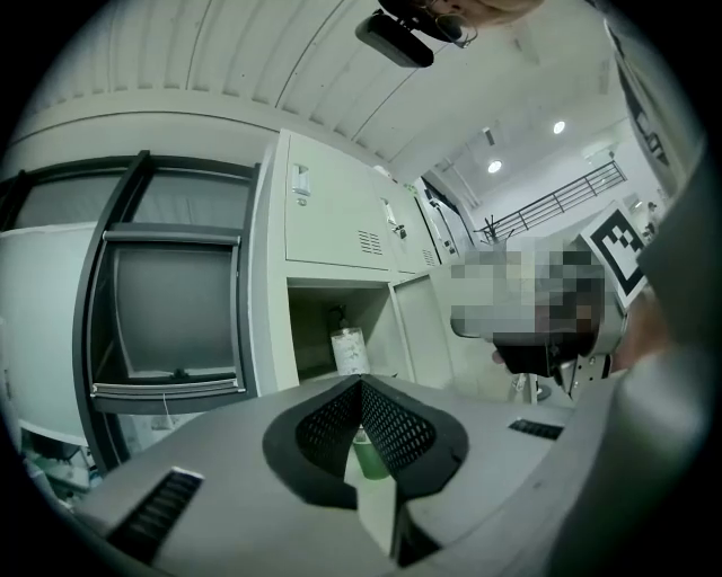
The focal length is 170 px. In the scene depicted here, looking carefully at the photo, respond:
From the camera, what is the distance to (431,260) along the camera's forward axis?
59.3cm

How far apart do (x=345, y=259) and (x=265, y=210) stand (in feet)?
0.66

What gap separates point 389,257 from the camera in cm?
43.7

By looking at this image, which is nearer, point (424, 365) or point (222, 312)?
point (424, 365)

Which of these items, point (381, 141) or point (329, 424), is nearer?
point (329, 424)

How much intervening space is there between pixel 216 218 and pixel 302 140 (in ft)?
3.17

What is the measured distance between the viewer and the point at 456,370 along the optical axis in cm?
30.1

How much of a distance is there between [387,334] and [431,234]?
47.5 centimetres

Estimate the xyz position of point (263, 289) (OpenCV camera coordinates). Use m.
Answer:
(-0.168, 0.000, 0.267)

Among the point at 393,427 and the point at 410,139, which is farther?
the point at 410,139

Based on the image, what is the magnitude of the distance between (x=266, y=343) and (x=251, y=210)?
1044 millimetres

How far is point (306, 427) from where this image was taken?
53mm

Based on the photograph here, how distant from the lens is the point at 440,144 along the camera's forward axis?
1183 mm

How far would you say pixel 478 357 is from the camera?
281mm

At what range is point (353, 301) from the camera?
554 mm

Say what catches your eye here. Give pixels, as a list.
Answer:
- green container [369, 454]

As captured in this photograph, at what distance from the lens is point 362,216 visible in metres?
0.42

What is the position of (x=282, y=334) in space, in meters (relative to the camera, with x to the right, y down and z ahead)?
(-0.113, 0.064, 0.225)
